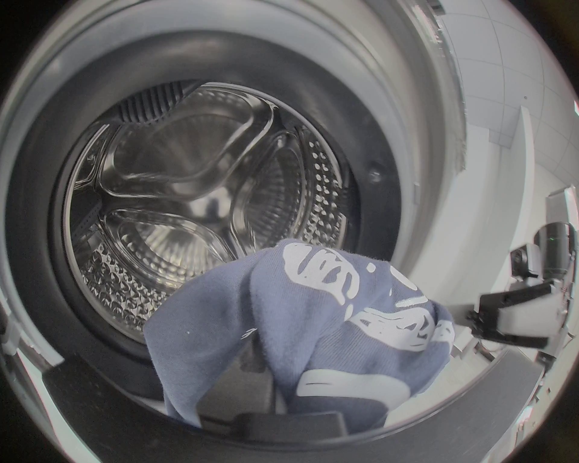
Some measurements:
**farther from camera: point x=251, y=138 or point x=178, y=159?**
Point x=251, y=138.

**What's the camera depth reading for the steel drum near x=198, y=205? Use centimeters.**
29.8 cm.

**Checking: how far is point x=149, y=251 from the steel drum near x=198, y=205? Use centimeters.**
15.9 cm.

